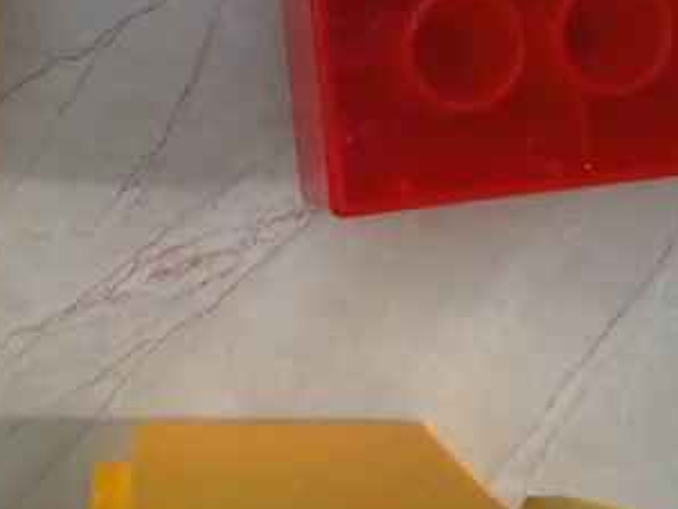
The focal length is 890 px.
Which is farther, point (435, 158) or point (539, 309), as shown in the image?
point (539, 309)

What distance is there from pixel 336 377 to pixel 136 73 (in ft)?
0.15

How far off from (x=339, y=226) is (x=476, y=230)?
18mm

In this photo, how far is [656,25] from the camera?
0.10 metres

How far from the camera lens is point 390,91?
9.1 centimetres

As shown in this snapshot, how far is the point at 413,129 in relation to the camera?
0.302 ft

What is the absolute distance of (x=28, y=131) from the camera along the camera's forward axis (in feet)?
0.34

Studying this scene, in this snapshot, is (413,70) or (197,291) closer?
(413,70)

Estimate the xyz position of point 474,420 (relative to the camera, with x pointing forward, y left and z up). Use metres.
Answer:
(0.122, -0.017, -0.022)

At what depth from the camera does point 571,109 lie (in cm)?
9.6

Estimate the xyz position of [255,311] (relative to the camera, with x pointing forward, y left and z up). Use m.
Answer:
(0.114, 0.011, -0.007)

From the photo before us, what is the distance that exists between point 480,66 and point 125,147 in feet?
0.14

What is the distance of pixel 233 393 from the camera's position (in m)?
0.11

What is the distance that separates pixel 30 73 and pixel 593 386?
0.276ft

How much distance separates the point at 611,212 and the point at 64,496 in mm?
80

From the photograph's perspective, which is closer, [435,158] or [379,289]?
[435,158]

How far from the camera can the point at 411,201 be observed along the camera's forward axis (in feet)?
0.30

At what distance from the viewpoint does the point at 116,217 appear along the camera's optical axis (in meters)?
0.11

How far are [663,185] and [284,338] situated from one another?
0.177 feet

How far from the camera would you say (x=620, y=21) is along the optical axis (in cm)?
9.7

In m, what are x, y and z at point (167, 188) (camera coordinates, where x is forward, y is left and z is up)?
(0.109, 0.021, 0.008)
